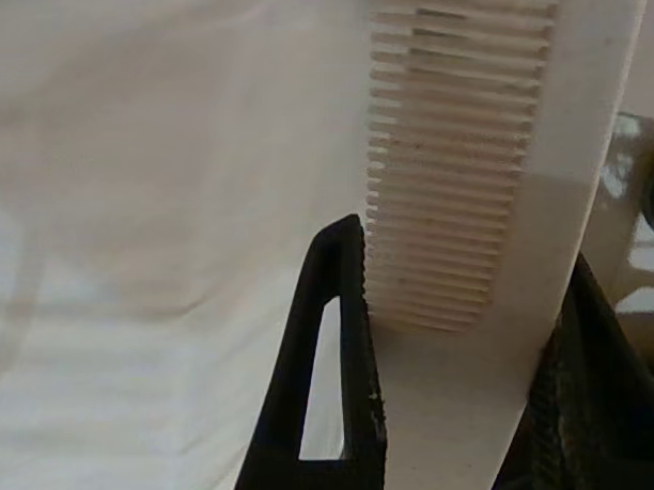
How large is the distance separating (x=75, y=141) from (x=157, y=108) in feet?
0.07

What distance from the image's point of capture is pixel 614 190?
62.0 centimetres

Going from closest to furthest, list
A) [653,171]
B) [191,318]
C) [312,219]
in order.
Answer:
[191,318] < [312,219] < [653,171]

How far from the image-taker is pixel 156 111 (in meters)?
0.17

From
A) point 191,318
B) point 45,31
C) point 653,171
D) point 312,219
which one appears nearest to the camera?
point 45,31

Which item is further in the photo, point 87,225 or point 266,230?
point 266,230

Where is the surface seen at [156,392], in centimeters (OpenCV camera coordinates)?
(-4.8, 4.3, 20.1)

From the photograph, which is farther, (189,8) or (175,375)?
(175,375)

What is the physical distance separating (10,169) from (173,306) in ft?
0.17

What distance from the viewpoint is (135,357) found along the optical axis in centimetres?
19.5

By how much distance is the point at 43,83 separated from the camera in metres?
0.17

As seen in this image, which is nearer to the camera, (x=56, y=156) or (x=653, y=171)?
(x=56, y=156)

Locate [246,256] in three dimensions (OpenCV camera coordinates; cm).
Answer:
(-2.3, 0.4, 20.3)

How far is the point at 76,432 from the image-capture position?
0.674 feet

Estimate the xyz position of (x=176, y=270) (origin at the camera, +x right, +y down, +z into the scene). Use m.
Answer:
(-0.039, 0.007, 0.186)

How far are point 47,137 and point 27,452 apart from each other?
97 mm

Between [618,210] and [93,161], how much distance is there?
56.2cm

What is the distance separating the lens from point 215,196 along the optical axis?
0.590ft

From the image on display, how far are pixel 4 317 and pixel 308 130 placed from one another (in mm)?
100

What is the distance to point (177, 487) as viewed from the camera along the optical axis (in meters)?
0.22

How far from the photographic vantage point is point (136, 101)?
169 millimetres

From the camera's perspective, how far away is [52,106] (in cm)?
16.7

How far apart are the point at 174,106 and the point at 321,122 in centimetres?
6.4
